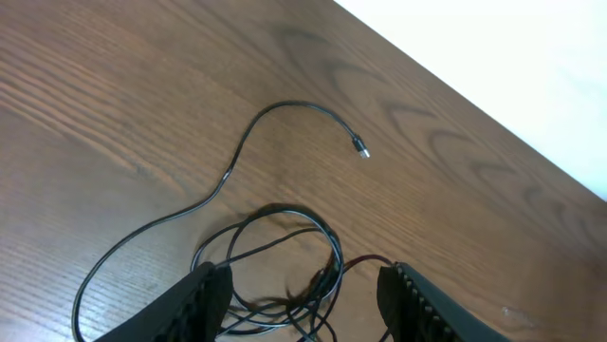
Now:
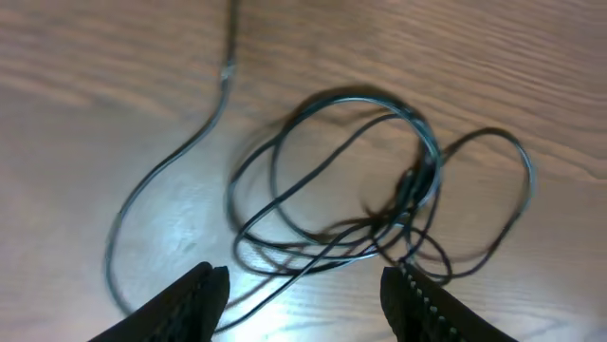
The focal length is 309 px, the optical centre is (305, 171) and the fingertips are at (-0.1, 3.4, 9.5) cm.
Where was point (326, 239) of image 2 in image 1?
[253, 307]
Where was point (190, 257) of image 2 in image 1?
[149, 295]
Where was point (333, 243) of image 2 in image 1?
[257, 311]
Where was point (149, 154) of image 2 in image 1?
[155, 210]
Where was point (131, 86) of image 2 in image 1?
[163, 167]
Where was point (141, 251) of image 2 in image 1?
[115, 280]
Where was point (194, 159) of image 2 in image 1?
[184, 222]
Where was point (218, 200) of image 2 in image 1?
[188, 256]
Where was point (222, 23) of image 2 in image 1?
[231, 148]
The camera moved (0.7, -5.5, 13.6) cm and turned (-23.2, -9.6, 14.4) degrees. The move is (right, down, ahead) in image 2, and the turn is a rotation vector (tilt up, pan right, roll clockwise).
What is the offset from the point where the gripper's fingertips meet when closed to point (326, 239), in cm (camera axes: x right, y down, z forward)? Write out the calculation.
In image 1: (253, 307)
Lens distortion: small
Corrected for the turn = (253, 307) rotated by (23.2, 9.6, -14.4) degrees = (325, 176)
Parallax in y = 176 − 239 = -63 px
Pixels from centre = 176 − 171 = 5 px
Depth = (focal length × move down − pixels from centre × move ahead) / parallax = (309 × (-5.5) − 5 × 13.6) / (-63) = (-1699.5 − 68) / (-63) = -1767.5 / (-63) = 28.1 cm
Right of the camera = (x − centre x) × depth / focal length = (326 − 305) × 28.1 / 309 = 1.9 cm
Down from the camera = (y − centre y) × depth / focal length = (239 − 171) × 28.1 / 309 = 6.2 cm
Offset = (right, down, depth) − fingertips = (1.9, 6.2, 28.1) − (-0.1, 3.4, 9.5) = (2.0, 2.8, 18.6) cm
Would closing now pinch that exact spot? no
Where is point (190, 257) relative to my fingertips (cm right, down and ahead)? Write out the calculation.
In image 1: (149, 295)
Lens distortion: small
Corrected for the turn = (149, 295) rotated by (23.2, 9.6, -14.4) degrees = (235, 185)
Parallax in y = 185 − 257 = -72 px
Pixels from centre = 185 − 171 = 14 px
Depth = (focal length × move down − pixels from centre × move ahead) / parallax = (309 × (-5.5) − 14 × 13.6) / (-72) = (-1699.5 − 190.4) / (-72) = -1889.9 / (-72) = 26.2 cm
Right of the camera ≈ -9.9 cm
Down from the camera ≈ 7.4 cm
Offset = (right, down, depth) − fingertips = (-9.9, 7.4, 26.2) − (-0.1, 3.4, 9.5) = (-9.8, 4.0, 16.7) cm
Would closing now pinch that exact spot? no
